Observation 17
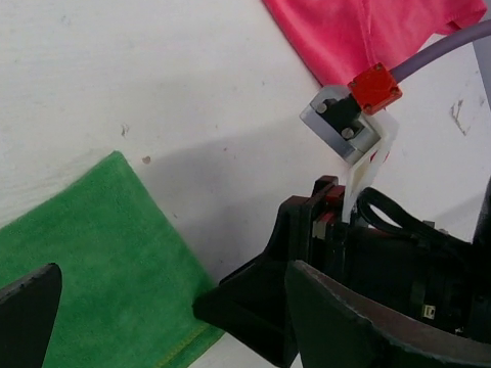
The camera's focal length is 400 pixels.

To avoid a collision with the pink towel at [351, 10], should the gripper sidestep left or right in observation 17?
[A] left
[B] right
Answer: A
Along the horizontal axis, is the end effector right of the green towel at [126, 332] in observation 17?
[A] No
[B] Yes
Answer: B
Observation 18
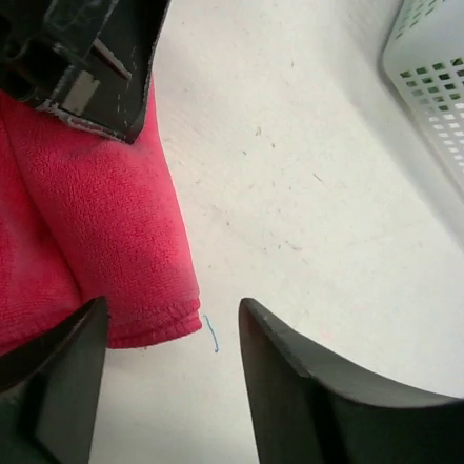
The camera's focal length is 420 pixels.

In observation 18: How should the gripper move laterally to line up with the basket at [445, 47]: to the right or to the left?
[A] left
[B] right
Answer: B
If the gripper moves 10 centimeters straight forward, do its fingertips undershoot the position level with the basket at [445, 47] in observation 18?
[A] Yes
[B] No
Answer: A
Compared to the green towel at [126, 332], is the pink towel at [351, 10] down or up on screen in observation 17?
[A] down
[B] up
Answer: B
